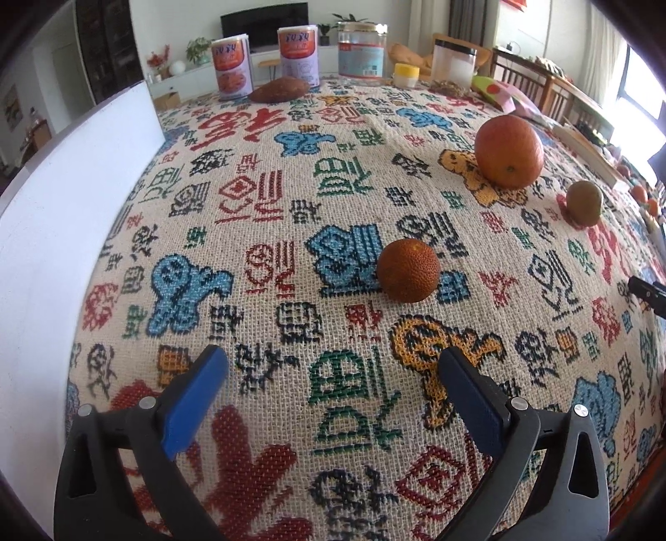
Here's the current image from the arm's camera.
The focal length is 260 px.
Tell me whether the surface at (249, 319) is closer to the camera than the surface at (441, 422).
no

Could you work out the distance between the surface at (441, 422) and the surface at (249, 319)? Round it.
about 4 inches

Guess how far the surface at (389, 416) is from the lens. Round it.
about 4 inches

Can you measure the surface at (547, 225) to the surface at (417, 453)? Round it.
about 8 inches

